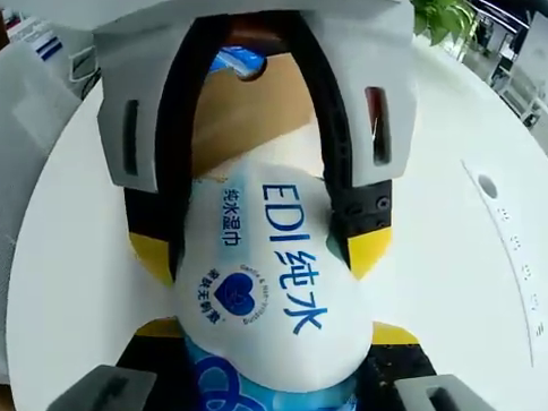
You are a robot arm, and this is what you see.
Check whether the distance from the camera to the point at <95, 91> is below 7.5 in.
No.

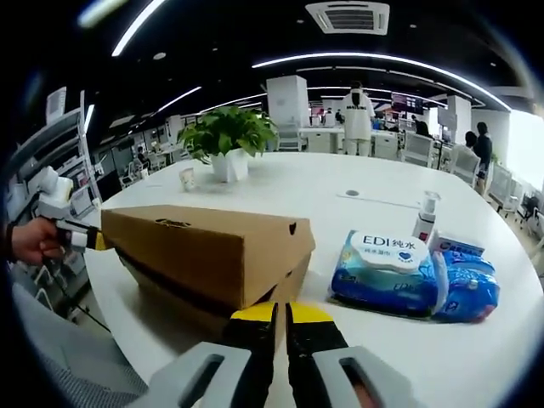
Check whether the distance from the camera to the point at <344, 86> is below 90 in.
No.

